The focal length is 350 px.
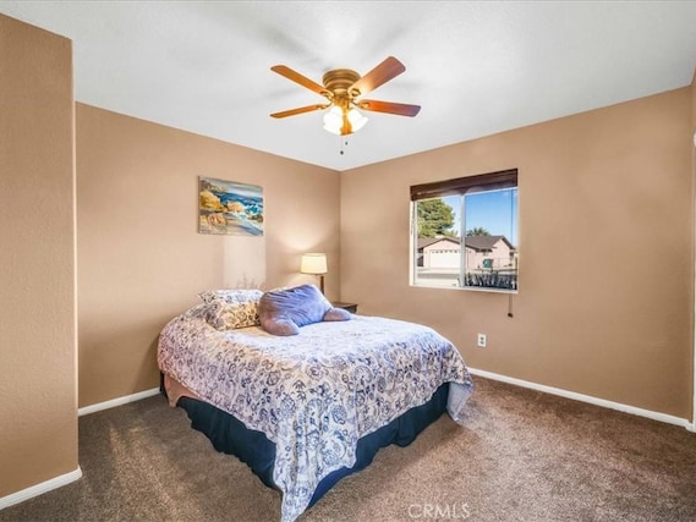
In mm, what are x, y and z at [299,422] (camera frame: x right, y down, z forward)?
(-240, 792, 1707)

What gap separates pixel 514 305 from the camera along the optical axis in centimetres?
341

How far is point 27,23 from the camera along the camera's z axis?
72.9 inches

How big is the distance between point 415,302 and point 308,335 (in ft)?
6.27

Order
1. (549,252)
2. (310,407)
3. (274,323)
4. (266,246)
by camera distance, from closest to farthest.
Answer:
(310,407), (274,323), (549,252), (266,246)

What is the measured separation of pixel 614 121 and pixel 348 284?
3.31 m

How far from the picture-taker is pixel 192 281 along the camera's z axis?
343 cm

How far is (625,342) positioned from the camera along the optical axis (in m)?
2.83

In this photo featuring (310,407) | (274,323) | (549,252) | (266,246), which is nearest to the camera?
(310,407)

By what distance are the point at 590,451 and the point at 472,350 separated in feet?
4.87

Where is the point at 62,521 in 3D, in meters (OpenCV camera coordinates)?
(-1.37, 1.25, 1.66)

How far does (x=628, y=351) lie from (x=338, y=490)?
2536 mm

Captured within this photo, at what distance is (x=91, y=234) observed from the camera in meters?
2.82

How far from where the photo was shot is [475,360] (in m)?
3.68

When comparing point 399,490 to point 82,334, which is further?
point 82,334

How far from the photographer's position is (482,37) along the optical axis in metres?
1.98

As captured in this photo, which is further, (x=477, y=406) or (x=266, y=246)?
(x=266, y=246)

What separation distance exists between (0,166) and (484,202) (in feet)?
12.3

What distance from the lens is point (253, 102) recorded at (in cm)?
278

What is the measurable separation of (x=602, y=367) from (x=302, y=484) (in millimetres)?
2680

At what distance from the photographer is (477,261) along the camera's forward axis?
3757 millimetres

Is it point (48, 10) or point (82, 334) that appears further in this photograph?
point (82, 334)

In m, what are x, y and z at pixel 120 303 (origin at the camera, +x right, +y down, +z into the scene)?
(-1.96, 0.37, 2.98)
